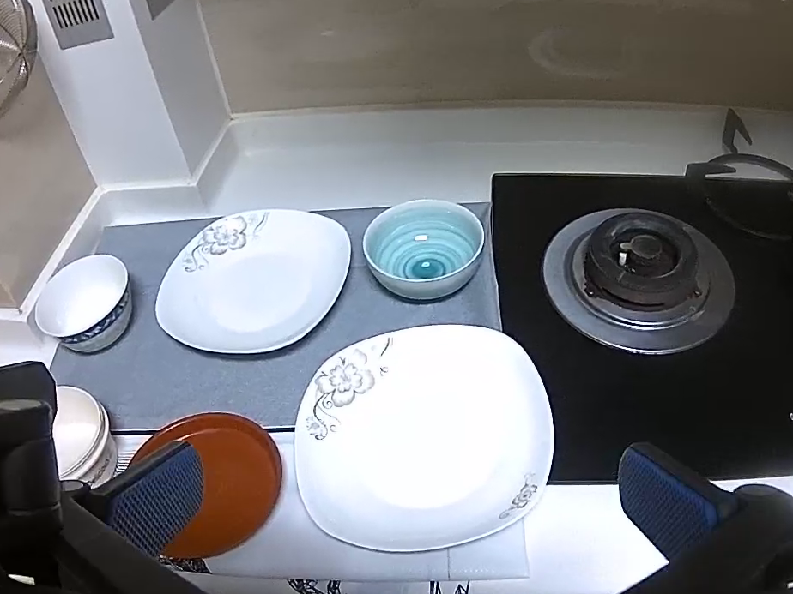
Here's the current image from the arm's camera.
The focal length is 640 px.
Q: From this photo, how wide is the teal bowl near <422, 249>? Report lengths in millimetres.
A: 121 millimetres.
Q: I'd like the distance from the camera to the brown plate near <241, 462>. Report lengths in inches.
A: 20.5 inches.
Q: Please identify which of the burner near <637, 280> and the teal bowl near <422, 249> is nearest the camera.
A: The burner.
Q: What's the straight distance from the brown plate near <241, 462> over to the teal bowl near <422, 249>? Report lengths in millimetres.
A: 295 millimetres.
